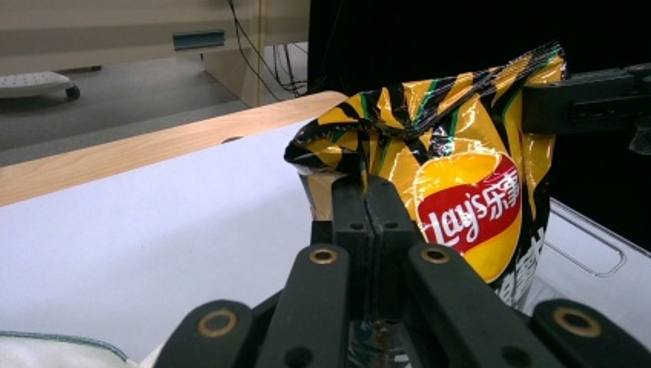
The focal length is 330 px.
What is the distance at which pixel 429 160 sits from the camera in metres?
0.150

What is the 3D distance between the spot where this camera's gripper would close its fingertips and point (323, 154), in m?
0.026

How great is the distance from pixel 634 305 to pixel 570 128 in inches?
9.93

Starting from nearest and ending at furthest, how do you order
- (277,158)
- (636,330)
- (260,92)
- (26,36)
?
(636,330), (277,158), (26,36), (260,92)

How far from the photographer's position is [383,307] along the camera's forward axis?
0.275 ft

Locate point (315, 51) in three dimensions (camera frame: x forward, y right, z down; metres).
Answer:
(1.386, -0.044, -0.555)

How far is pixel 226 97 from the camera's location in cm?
177.3

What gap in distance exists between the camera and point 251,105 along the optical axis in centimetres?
171.3

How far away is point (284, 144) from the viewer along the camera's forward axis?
42.5cm

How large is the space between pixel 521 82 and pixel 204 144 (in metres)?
0.371

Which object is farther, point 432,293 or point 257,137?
point 257,137

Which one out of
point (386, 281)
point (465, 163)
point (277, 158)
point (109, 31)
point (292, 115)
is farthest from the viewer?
point (109, 31)

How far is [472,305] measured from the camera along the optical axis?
0.055 meters

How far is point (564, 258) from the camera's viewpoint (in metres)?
0.329

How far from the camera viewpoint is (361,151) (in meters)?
0.141

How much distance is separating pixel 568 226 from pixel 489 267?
0.300m

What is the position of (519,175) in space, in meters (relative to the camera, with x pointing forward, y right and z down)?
(0.162, 0.095, -0.004)

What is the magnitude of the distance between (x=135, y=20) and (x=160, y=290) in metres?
1.252

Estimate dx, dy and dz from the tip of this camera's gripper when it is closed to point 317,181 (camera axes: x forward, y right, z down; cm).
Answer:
(3.5, -1.4, -0.9)

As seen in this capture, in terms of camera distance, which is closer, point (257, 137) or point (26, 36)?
point (257, 137)

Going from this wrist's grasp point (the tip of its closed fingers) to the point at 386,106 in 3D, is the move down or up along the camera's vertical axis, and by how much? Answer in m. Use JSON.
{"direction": "up", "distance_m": 0.043}

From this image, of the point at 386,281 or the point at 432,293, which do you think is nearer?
the point at 432,293

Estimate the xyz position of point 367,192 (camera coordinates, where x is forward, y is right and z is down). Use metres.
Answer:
(0.108, 0.014, 0.003)

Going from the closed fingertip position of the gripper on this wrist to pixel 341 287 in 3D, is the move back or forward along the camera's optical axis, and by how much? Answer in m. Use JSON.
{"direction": "back", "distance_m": 0.052}

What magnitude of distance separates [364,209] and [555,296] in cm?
28.9

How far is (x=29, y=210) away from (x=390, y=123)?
1.087ft

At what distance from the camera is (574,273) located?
1.033 ft
